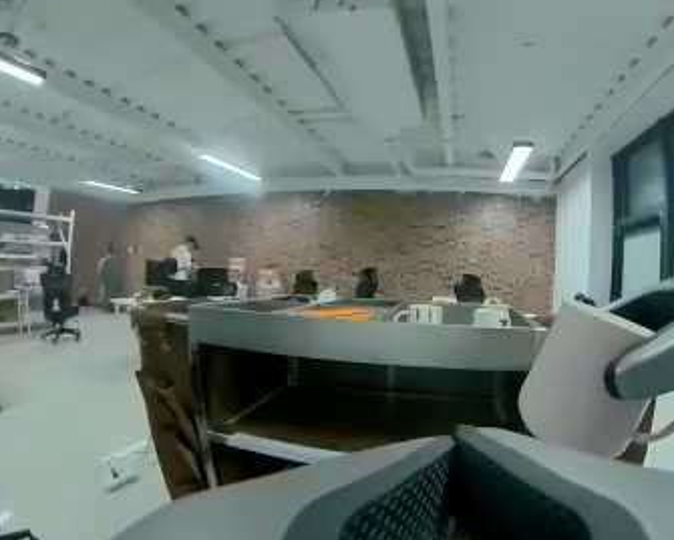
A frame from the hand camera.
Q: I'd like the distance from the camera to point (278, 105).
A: 3.27 m
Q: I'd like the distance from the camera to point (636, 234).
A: 2.06 m
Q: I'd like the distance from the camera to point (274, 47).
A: 2.33 m
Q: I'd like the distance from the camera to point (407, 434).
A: 0.70 m
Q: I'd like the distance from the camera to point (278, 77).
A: 2.79 m
